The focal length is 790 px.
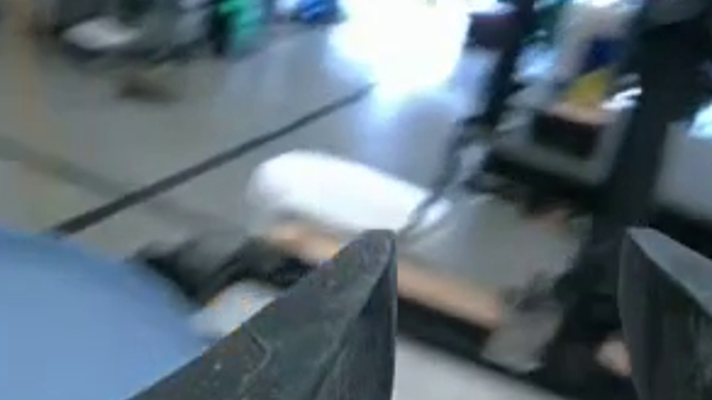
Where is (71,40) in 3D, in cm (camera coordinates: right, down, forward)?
(-167.3, -95.9, 484.6)

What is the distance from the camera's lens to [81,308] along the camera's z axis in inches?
17.07

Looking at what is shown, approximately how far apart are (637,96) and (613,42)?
0.55 m

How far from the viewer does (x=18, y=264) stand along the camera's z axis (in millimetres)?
429

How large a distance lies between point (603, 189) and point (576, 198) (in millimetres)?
332

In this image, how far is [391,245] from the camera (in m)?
0.10

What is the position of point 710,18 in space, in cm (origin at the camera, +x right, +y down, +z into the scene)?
(31.0, -15.8, 64.9)

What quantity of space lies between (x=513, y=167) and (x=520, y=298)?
0.29 metres

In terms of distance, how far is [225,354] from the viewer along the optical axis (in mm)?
73

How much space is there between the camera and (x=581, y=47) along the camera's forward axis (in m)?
1.32

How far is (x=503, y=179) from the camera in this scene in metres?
1.22

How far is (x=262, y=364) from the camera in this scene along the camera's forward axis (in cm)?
7.0

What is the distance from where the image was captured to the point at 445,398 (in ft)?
2.53

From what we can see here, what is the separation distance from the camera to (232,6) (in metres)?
5.16

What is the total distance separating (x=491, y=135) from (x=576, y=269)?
0.45 m

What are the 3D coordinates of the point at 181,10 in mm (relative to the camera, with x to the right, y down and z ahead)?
(-1075, -1189, 5015)

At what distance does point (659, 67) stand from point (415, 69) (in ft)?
14.87

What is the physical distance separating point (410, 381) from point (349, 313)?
0.73 meters
